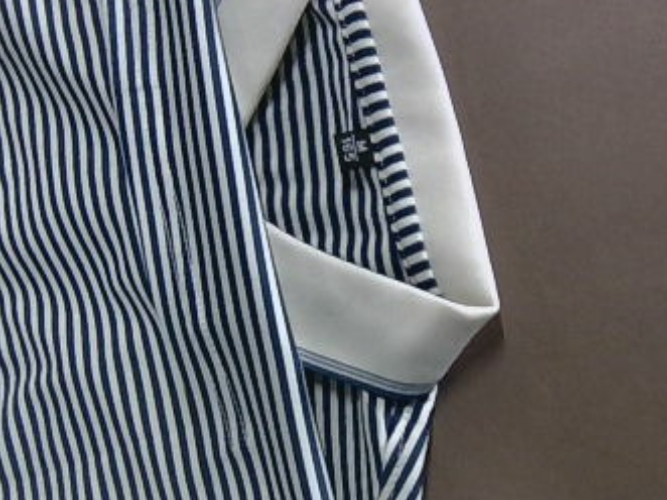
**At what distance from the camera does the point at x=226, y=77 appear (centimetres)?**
36.1cm.

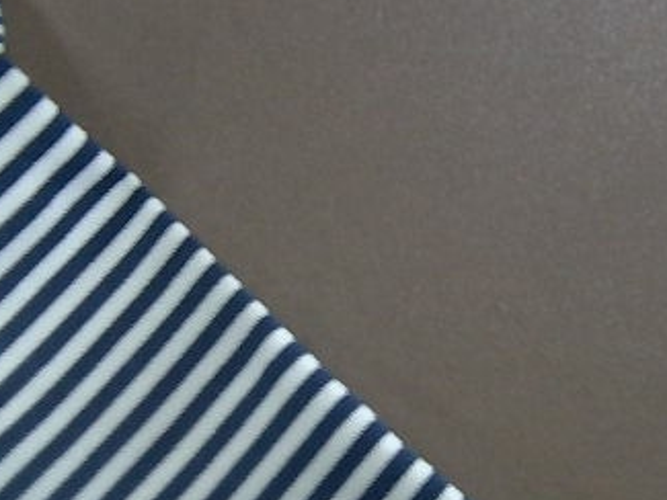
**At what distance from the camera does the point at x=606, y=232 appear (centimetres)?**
15.8cm.

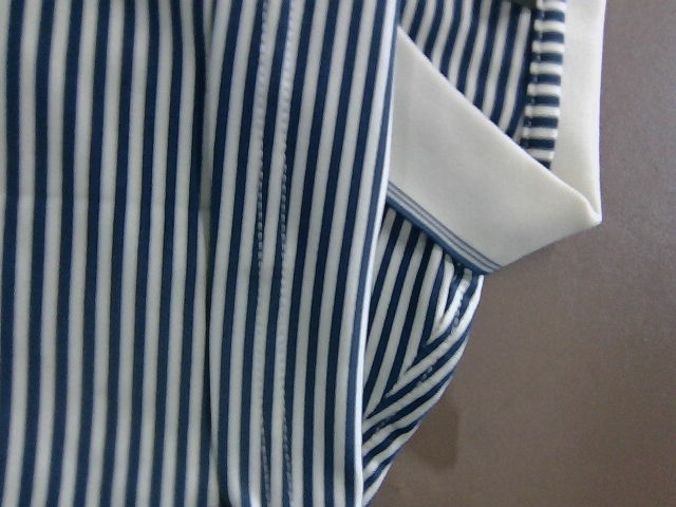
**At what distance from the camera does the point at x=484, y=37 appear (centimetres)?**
15.3cm.

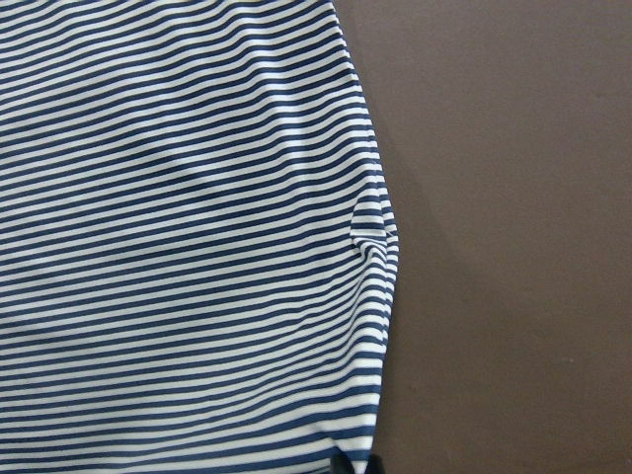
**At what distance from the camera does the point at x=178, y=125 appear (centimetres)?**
25.6cm.

